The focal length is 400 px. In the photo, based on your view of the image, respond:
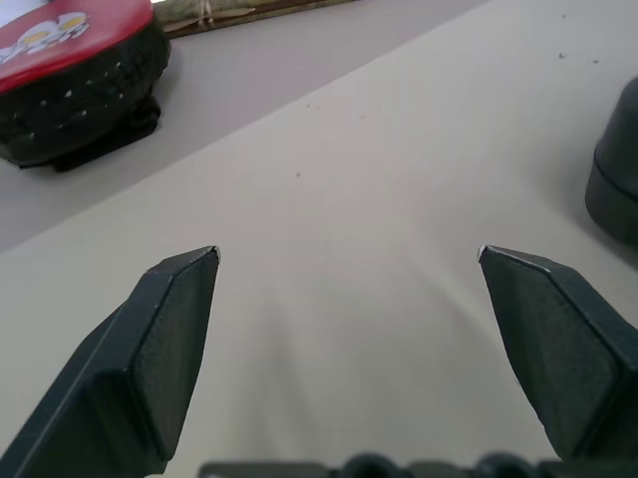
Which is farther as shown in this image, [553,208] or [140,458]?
[553,208]

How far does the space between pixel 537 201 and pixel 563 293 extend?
0.406 ft

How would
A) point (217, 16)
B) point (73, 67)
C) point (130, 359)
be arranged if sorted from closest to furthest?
point (130, 359) → point (73, 67) → point (217, 16)

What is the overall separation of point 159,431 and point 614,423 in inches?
2.85

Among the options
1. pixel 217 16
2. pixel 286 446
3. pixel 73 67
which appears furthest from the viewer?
pixel 217 16

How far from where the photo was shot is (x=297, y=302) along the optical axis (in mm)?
170

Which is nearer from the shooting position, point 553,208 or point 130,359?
point 130,359

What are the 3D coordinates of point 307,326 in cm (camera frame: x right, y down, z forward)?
(-0.5, 3.4, 16.1)

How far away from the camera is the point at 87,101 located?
281 mm

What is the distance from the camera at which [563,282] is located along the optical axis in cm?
7.2

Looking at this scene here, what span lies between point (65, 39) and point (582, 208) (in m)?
0.390

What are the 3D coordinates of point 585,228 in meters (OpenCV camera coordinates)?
(0.112, -0.006, 0.164)

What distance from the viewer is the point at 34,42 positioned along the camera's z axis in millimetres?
344

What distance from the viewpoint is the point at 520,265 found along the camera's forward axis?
8.4cm

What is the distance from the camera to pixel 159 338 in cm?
6.6

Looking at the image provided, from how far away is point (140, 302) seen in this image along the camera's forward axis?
68mm

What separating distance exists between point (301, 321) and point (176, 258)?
83 mm

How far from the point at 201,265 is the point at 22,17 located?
495 millimetres

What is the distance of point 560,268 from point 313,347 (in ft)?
0.326

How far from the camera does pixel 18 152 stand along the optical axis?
0.911 ft

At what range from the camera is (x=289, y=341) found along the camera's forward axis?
15.8cm

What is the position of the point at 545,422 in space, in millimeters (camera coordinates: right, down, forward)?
(44, 35, 76)

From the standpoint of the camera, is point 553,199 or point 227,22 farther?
point 227,22
